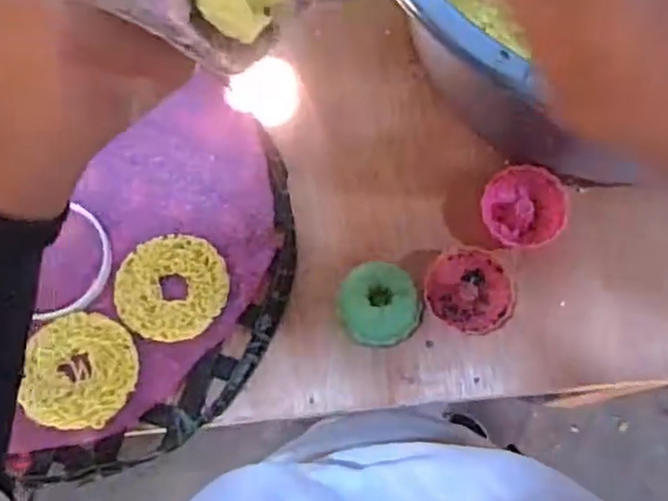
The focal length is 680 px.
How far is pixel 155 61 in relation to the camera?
26.3 cm

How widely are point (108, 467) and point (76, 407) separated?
0.047m

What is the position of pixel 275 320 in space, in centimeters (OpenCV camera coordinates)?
(-4.2, 5.1, 49.5)

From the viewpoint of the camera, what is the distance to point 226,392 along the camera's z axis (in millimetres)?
477

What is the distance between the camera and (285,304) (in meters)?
0.500

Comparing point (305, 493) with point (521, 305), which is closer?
point (305, 493)

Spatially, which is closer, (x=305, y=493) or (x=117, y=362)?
(x=305, y=493)

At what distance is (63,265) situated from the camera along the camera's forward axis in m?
0.506

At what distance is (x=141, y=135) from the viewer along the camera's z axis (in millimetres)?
531

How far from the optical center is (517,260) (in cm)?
50.1

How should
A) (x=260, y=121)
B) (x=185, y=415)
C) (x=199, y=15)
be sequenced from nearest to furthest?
(x=199, y=15) → (x=185, y=415) → (x=260, y=121)

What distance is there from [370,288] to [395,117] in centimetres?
15.2

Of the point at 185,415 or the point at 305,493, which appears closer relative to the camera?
the point at 305,493

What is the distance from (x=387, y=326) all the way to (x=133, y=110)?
0.252 m

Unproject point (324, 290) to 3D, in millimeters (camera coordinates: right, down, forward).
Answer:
(-6, 30, 502)

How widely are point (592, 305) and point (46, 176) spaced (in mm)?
372

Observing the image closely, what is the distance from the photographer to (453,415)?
1298mm

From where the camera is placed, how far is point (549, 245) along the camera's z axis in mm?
497

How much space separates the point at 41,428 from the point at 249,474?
7.00 inches

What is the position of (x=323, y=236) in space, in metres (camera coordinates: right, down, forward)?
(-0.007, -0.010, 0.514)

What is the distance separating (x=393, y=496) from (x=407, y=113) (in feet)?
1.017

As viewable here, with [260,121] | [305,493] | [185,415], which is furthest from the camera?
[260,121]

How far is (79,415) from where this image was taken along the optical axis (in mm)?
469
